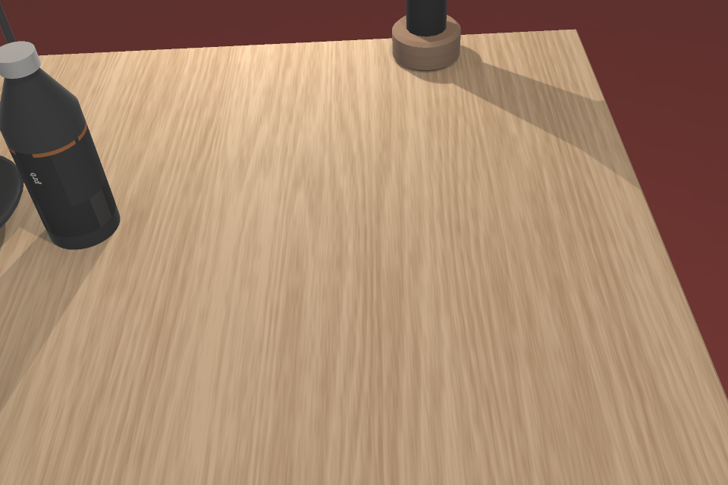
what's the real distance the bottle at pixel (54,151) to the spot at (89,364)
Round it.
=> approx 0.16 m
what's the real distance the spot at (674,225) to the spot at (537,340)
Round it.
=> approx 1.34 m
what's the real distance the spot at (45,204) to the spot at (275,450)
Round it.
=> approx 0.28 m
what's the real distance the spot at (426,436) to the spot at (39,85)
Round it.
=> approx 0.38 m
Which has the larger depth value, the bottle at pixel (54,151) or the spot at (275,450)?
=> The more distant is the bottle at pixel (54,151).
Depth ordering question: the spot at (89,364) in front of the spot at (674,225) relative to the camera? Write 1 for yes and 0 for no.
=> 1
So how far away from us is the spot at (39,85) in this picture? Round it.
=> 0.57 m from the camera.
